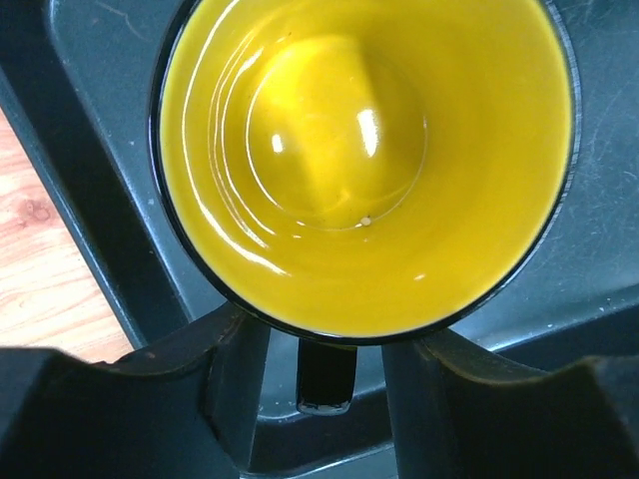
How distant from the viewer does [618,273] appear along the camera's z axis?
0.19 meters

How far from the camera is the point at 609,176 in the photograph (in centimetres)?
17.3

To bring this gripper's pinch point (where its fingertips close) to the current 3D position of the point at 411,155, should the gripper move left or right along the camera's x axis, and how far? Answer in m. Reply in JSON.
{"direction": "right", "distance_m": 0.030}

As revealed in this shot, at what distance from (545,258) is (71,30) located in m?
0.22

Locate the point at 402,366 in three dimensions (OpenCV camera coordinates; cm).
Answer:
(2.0, 3.2, 10.1)

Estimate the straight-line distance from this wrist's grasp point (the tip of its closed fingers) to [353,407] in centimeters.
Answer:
7.7

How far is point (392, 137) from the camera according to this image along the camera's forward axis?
13.2 cm

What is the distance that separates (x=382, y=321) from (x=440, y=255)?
0.95 inches

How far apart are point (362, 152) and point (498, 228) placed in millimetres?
58

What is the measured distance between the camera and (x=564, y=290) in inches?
7.40

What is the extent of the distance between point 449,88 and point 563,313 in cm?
14.0

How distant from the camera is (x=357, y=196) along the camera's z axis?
0.442 feet

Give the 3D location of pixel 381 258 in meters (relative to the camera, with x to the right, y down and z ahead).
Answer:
(0.016, 0.004, 0.108)

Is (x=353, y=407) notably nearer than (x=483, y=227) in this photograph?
No

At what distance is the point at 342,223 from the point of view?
0.437 ft

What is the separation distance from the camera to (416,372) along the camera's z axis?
0.09 m

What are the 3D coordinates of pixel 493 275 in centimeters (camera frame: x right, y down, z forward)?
(3.7, 0.7, 8.5)

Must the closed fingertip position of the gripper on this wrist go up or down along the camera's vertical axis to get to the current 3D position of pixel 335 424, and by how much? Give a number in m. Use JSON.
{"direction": "down", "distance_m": 0.070}

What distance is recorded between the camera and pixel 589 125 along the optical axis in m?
0.17

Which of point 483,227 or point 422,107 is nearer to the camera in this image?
point 483,227

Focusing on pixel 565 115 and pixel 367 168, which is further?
pixel 367 168

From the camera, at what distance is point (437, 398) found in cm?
7.0

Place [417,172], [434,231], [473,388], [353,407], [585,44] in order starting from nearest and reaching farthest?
[473,388], [434,231], [417,172], [585,44], [353,407]

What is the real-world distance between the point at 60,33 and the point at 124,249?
82mm

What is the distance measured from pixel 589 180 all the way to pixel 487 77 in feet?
0.36

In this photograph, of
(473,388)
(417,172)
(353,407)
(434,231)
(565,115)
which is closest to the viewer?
(473,388)

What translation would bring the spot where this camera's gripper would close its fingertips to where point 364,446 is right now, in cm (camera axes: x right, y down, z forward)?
(1.9, 7.5, 2.8)
